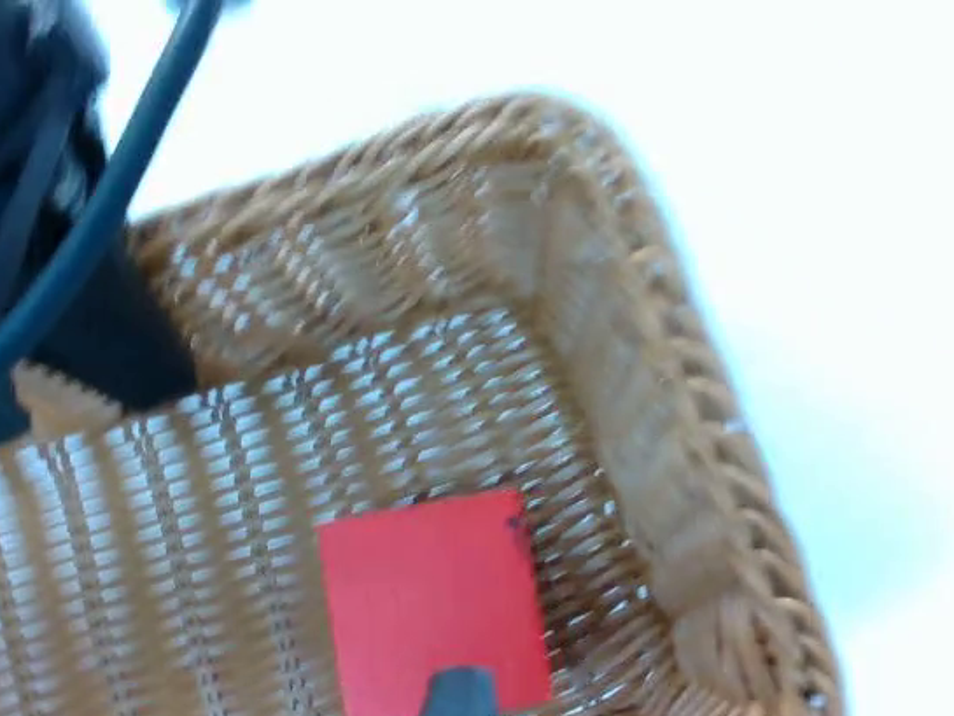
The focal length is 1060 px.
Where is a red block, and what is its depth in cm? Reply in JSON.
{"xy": [429, 582], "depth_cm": 29.2}
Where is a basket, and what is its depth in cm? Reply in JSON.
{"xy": [443, 310], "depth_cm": 43.3}
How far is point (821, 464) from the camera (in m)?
0.470
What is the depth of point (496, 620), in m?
0.288
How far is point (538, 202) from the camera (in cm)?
35.7
